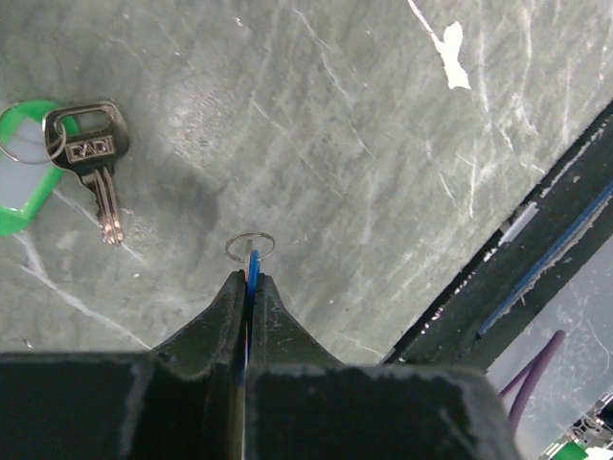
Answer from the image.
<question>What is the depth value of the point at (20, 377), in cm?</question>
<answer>3 cm</answer>
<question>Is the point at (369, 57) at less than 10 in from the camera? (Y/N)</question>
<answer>Y</answer>
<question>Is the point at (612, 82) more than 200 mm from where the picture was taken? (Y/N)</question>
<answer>Y</answer>
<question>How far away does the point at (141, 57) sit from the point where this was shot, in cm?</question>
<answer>12 cm</answer>
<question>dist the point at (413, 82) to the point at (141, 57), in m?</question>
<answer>0.11 m</answer>
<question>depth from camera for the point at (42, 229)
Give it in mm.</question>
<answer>135 mm</answer>
